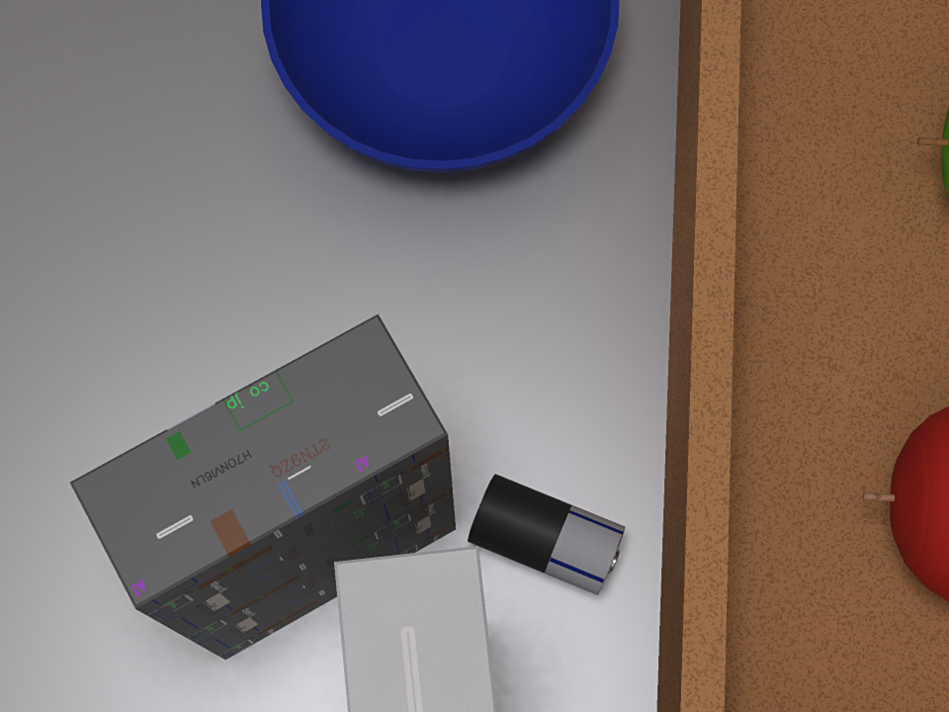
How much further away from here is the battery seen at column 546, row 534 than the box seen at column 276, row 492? About 140 mm further away.
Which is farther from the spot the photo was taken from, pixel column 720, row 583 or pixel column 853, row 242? The more distant is pixel column 853, row 242.
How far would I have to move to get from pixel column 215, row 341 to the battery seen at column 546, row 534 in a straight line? Around 145 mm, point to point.
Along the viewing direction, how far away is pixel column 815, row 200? Maybe 651 mm.
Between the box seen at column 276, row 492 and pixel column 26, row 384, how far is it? roughly 214 mm
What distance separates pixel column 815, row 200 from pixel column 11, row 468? 314 mm
